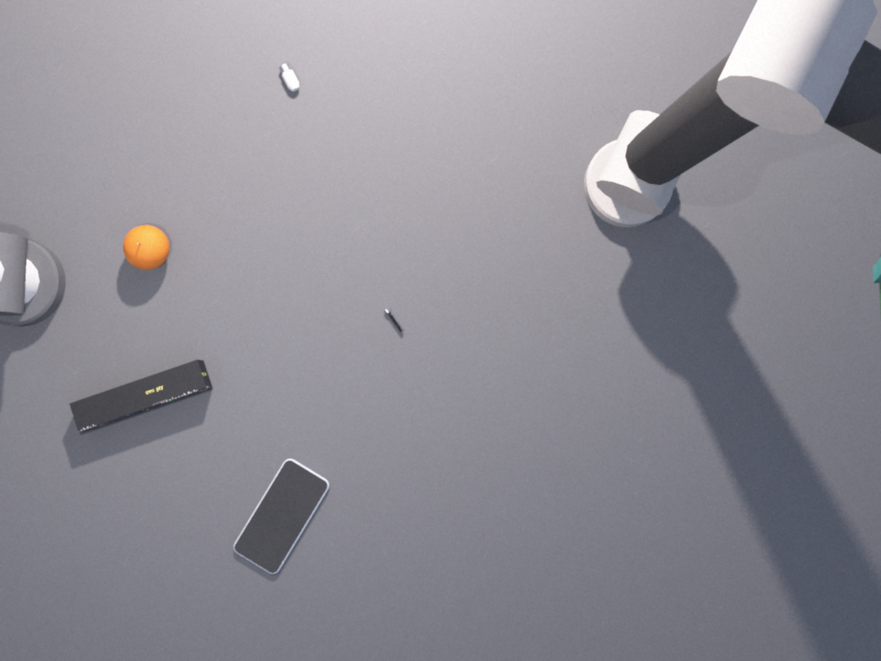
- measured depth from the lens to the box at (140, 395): 4.7ft
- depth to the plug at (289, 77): 4.8ft
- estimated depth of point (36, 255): 4.7ft
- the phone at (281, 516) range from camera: 4.7ft
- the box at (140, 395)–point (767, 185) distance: 3.3ft
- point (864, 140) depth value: 2.9ft
